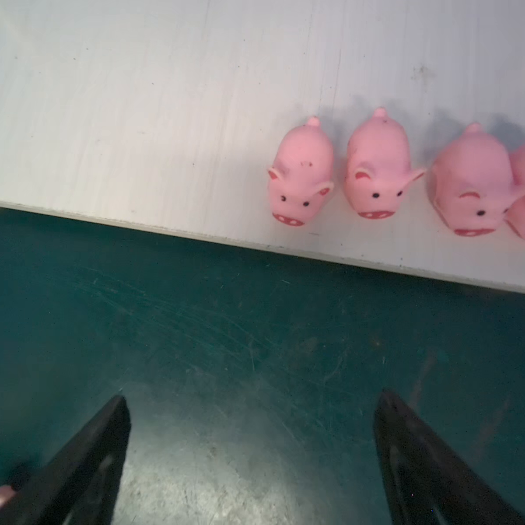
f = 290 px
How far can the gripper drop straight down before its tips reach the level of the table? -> 124 millimetres.
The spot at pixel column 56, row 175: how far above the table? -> 64 millimetres.
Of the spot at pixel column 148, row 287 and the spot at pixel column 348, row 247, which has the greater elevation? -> The spot at pixel column 348, row 247.
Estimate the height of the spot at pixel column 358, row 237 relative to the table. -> 63 millimetres.
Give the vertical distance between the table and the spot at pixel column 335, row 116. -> 65 millimetres.
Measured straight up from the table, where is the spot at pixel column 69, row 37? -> 64 millimetres.
